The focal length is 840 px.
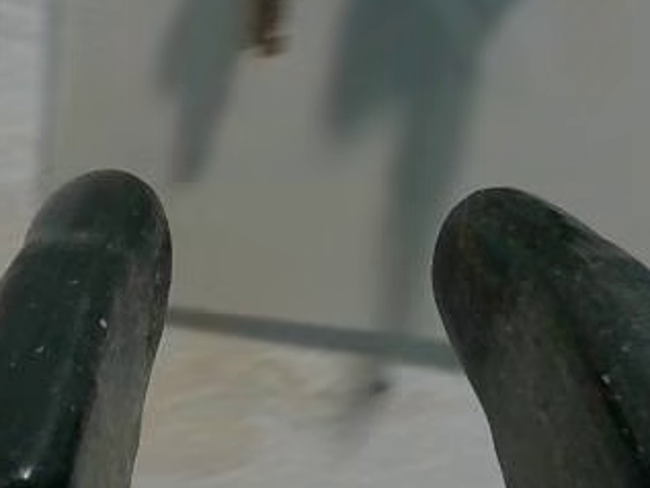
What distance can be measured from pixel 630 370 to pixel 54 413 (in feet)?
0.15

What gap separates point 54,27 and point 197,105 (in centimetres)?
3.8

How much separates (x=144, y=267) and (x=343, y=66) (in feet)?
0.36

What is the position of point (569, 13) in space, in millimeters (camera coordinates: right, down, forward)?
(53, -51, 181)

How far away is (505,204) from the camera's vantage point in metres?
0.10

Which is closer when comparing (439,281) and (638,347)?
(638,347)

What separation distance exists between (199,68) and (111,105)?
0.02 metres

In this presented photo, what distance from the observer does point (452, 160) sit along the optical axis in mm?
197

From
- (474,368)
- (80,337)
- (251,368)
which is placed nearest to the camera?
(80,337)

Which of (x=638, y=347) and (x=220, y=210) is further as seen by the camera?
(x=220, y=210)

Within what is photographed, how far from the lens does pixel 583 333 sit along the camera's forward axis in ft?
0.24

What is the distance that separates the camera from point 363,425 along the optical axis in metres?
0.24

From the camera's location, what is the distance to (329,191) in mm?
201

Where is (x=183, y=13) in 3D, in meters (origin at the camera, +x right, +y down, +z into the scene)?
(-0.032, -0.052, 0.180)

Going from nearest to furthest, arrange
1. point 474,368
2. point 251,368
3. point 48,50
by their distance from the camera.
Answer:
point 474,368, point 48,50, point 251,368

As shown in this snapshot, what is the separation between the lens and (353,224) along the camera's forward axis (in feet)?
0.68

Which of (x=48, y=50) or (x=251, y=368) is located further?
(x=251, y=368)

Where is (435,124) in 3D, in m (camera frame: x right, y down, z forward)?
(0.025, -0.028, 0.193)

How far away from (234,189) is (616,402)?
14.3cm

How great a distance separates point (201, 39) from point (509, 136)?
0.07 meters

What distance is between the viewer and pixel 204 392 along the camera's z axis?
233 mm

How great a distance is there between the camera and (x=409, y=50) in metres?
0.18

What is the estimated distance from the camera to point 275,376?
0.757 ft
